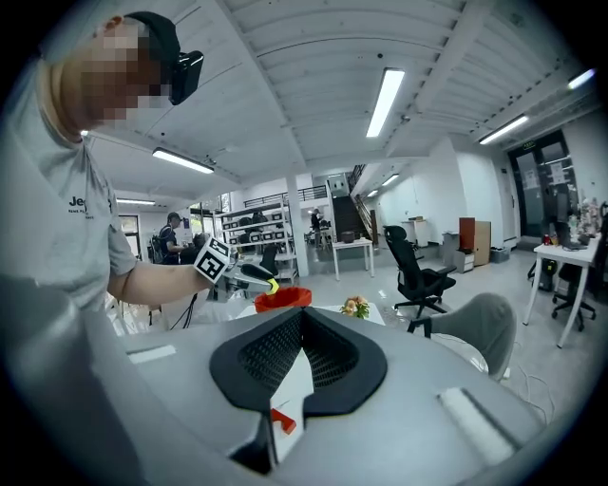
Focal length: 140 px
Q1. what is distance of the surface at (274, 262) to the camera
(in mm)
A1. That's 2666 millimeters.

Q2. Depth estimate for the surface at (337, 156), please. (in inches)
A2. Depth: 127.9 inches.

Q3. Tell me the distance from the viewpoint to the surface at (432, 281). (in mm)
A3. Close to 1234 millimeters.

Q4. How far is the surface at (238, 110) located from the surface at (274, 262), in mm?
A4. The distance is about 2537 millimeters.

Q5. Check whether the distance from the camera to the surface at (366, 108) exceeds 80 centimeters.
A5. yep

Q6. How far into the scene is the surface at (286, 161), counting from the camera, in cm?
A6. About 336.9 centimeters from the camera.

